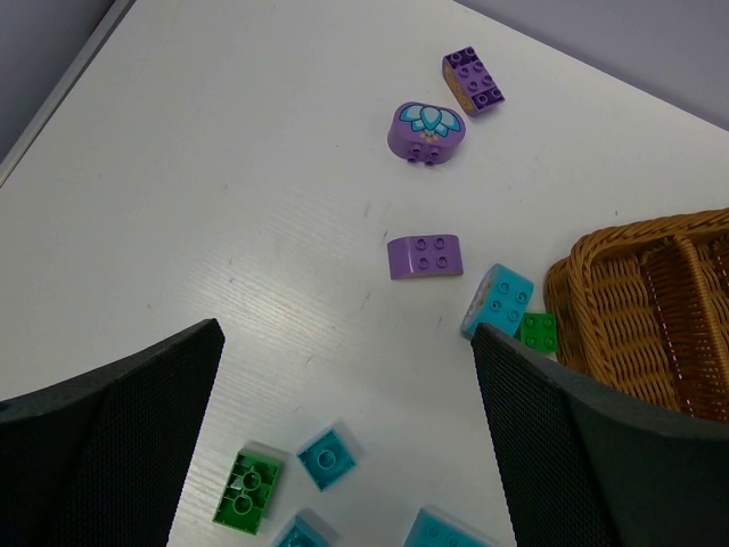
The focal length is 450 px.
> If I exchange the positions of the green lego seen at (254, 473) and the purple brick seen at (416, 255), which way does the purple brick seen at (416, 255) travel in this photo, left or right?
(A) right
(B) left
B
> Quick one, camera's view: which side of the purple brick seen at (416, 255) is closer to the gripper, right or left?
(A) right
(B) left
B
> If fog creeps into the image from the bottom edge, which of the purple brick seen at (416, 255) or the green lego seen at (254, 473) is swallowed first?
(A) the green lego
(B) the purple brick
A
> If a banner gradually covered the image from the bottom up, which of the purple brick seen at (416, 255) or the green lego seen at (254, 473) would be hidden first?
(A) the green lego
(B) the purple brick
A
